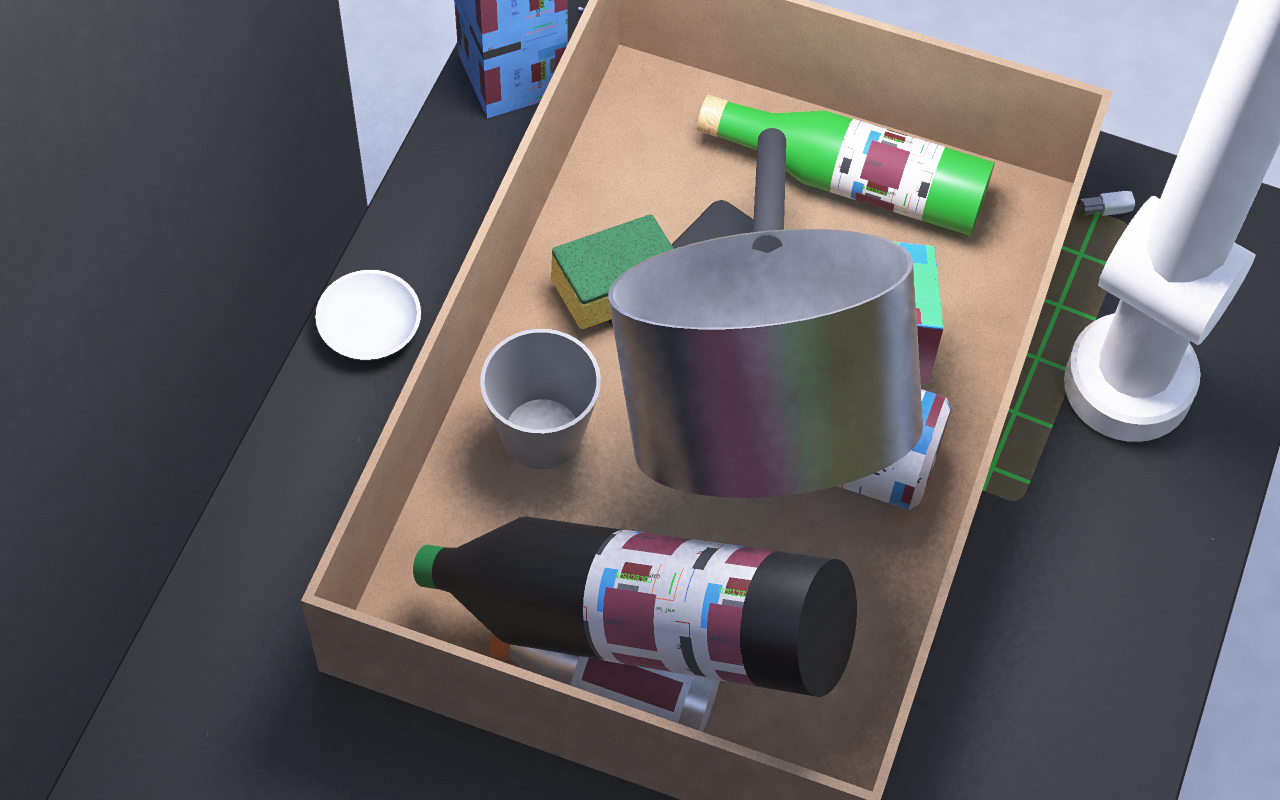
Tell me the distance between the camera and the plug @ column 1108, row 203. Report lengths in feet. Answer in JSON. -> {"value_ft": 6.0}
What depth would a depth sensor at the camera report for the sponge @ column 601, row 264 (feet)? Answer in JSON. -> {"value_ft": 5.7}
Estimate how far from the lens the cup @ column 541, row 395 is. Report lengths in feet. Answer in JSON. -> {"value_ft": 5.7}
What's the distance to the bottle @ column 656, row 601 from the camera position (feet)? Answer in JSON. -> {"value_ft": 4.8}
